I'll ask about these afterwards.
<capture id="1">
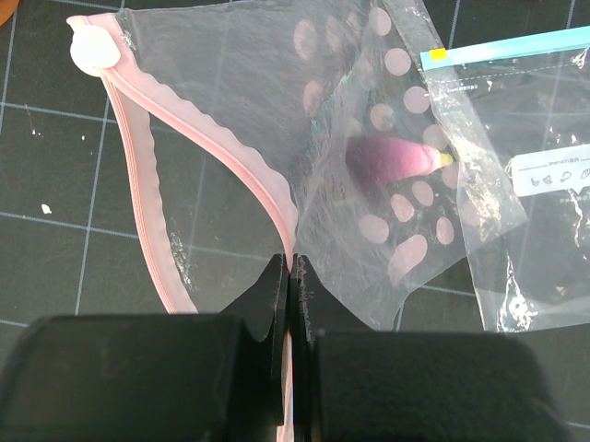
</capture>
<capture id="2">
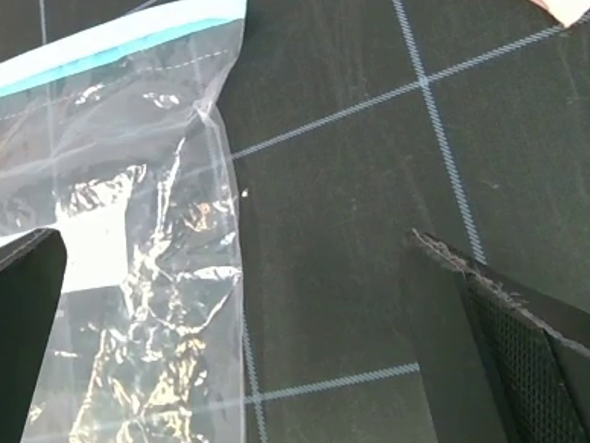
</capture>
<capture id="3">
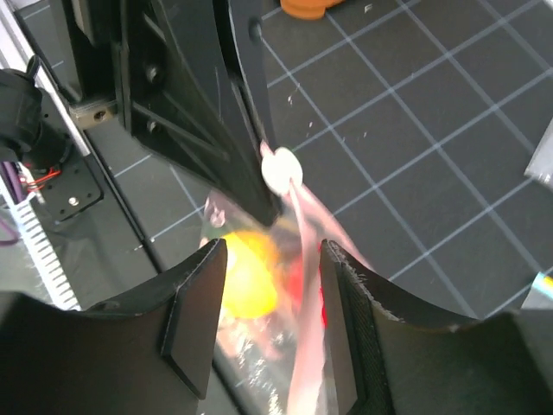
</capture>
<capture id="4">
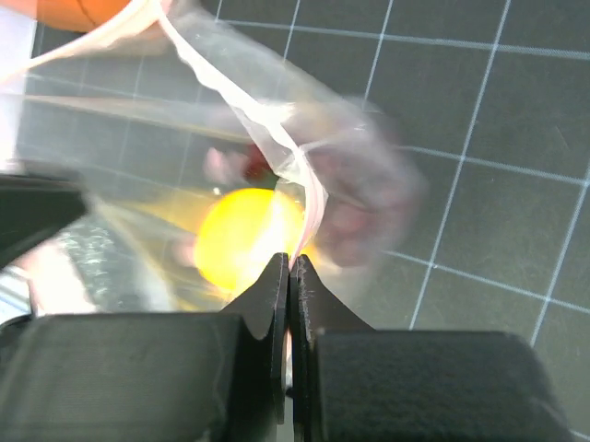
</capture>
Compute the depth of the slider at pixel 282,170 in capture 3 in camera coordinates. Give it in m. 0.141
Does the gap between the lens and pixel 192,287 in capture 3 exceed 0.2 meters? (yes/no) no
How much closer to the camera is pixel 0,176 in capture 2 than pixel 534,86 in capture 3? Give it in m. 0.139
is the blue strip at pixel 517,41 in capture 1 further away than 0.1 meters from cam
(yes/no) yes
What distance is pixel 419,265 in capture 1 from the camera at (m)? 0.347
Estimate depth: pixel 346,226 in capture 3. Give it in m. 0.444
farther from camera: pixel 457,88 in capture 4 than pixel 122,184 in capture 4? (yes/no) no
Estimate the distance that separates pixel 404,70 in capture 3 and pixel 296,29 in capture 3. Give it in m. 0.174
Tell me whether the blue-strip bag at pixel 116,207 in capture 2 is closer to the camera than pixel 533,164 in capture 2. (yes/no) no
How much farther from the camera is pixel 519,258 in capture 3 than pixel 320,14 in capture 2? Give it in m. 0.159
